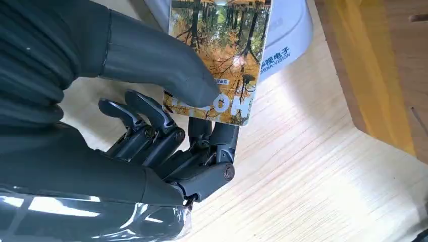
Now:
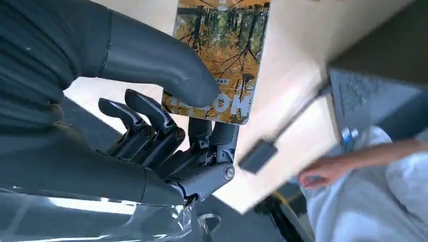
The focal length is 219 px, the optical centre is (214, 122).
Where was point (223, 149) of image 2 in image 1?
moved
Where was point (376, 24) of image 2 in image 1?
out of view
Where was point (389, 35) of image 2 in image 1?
out of view
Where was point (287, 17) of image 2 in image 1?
[375, 153]
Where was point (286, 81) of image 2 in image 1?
[371, 222]
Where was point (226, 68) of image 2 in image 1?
moved
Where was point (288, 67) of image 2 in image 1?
[374, 206]
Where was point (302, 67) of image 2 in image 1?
[393, 205]
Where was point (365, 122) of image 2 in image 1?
out of view
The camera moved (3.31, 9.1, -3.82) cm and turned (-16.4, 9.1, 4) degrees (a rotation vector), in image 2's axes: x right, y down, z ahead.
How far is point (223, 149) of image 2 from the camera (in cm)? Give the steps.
In image 1: it moved, so can't triangulate
Estimated depth ≈ 13.5 cm
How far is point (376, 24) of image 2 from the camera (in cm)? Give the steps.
In image 1: out of view, so can't triangulate
Estimated depth ≈ 33.7 cm
